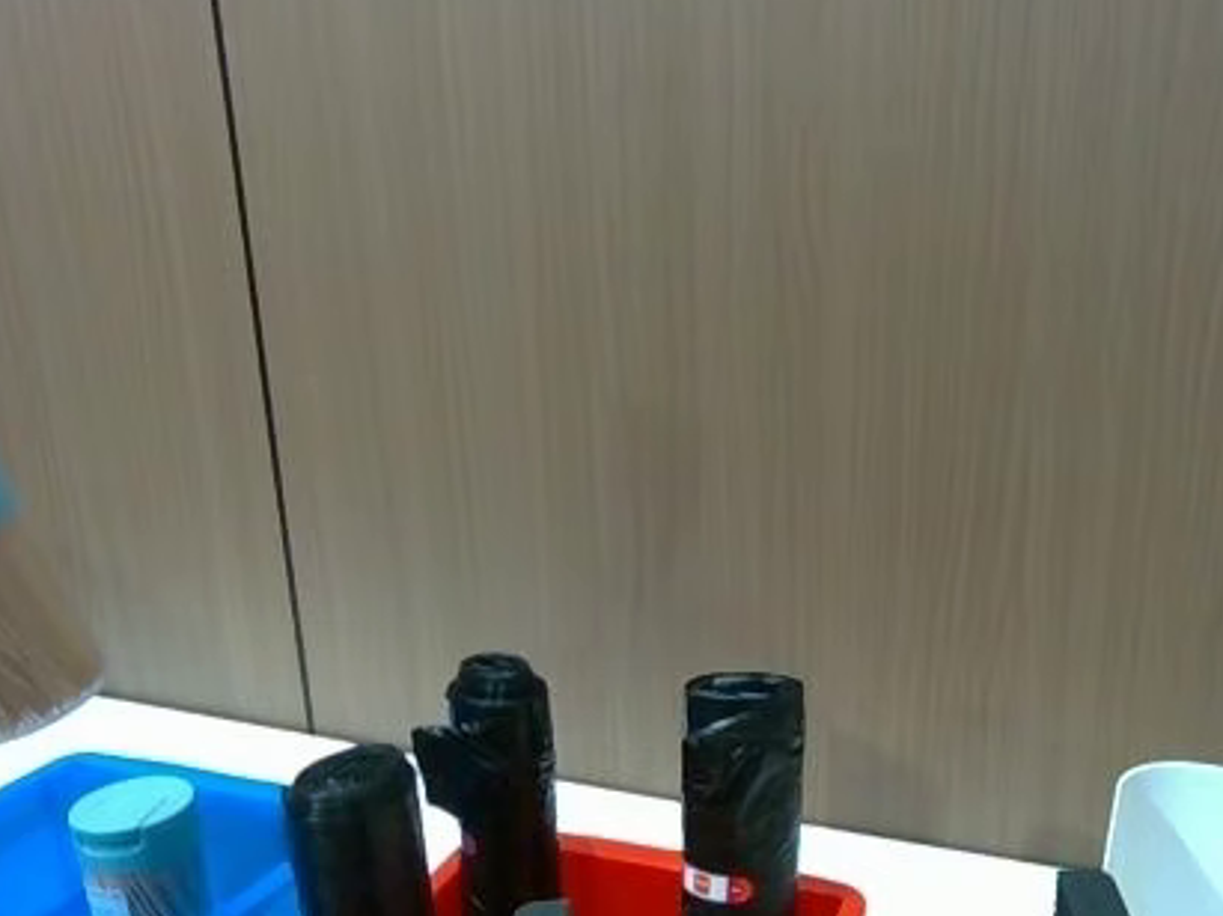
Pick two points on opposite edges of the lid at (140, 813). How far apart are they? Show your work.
Real size ≈ 4.9 cm
Opposite edges: (69, 813), (188, 813)
Size in pixels = 188 - 69 = 119 px
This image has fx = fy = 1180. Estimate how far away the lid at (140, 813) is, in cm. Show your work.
Distance from the camera = focal length × real size / size in pixels = 1180 × 4.9 / 119 = 48.6 cm
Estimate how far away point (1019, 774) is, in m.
0.625
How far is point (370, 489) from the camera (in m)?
0.692
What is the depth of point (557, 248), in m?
0.613
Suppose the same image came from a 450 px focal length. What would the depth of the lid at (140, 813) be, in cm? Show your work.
Distance from the camera = focal length × real size / size in pixels = 450 × 4.9 / 119 = 18.5 cm
